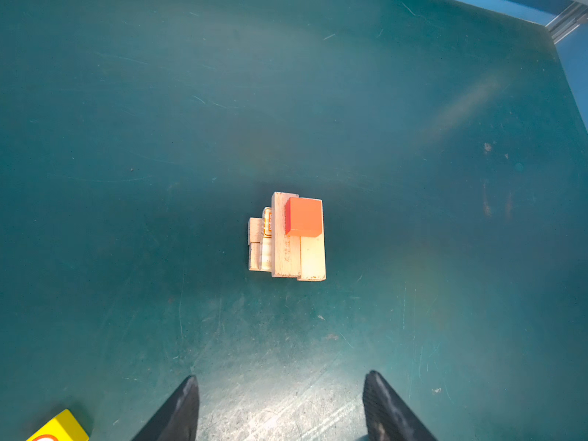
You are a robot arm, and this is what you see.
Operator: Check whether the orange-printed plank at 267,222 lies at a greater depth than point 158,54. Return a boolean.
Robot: false
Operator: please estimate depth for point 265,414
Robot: ~215 millimeters
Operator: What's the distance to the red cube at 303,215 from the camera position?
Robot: ~220 millimeters
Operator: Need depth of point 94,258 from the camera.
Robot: ~207 millimeters
